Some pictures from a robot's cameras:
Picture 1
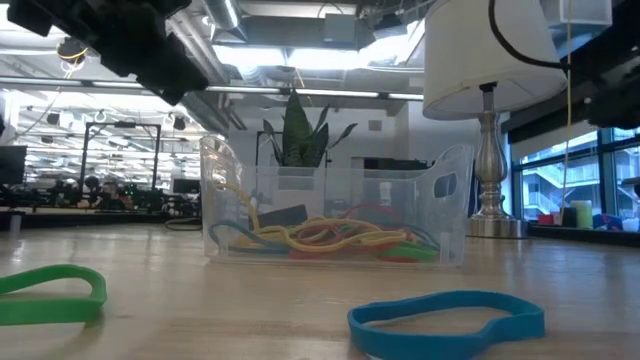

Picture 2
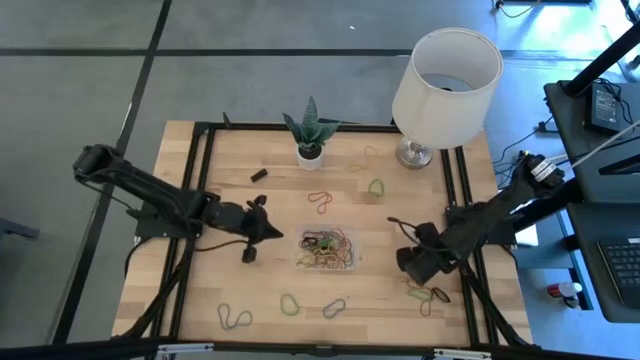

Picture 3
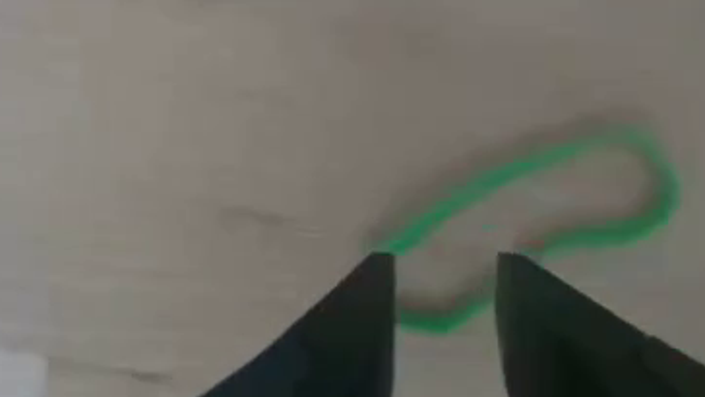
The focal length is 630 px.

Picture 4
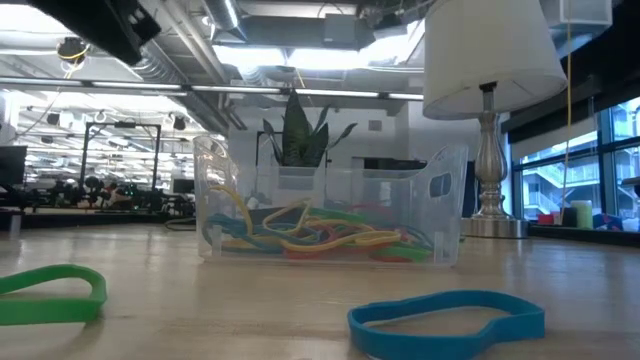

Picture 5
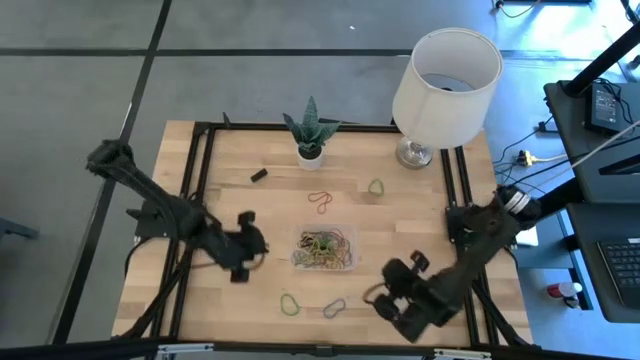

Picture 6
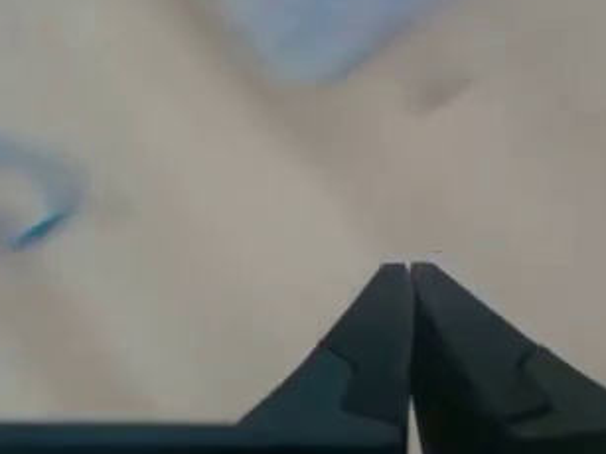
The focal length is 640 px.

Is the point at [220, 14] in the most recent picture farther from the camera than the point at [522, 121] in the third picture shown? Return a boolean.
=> True
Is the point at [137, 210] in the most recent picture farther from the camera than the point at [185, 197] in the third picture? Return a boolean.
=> True
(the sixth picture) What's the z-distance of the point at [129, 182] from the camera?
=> ~9.3 inches.
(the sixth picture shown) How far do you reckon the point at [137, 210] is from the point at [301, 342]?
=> ~2.9 inches.
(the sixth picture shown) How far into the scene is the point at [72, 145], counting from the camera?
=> ~9.5 inches.
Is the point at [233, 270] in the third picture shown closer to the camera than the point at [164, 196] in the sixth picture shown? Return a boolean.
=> True
